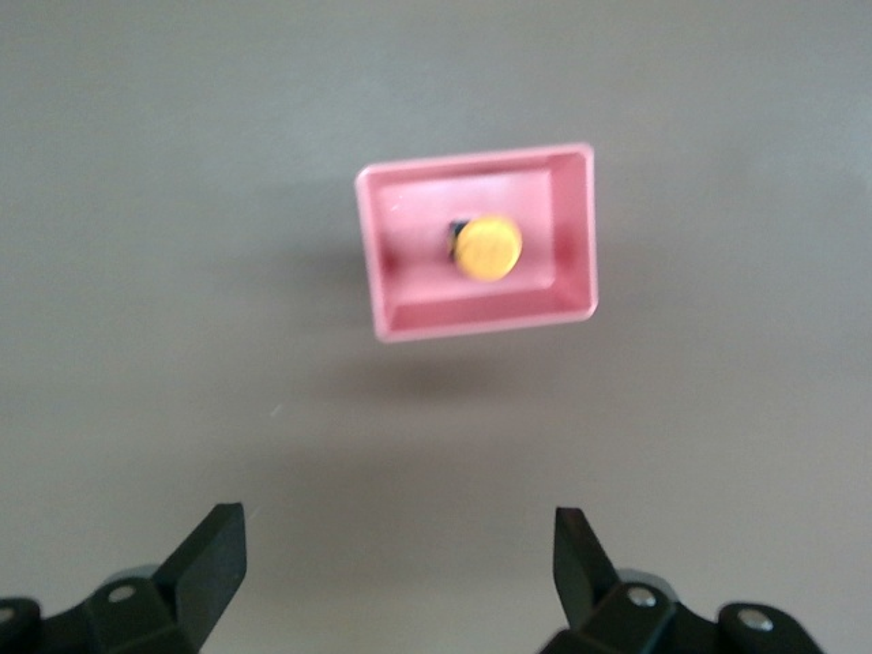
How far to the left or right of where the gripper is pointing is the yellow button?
Right by 0.042 m.
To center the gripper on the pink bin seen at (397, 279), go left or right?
Left.
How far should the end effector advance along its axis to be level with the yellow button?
About 0.172 m.
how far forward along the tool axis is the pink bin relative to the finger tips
About 0.252 m.
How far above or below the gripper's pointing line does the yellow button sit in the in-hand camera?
Up by 0.092 m.
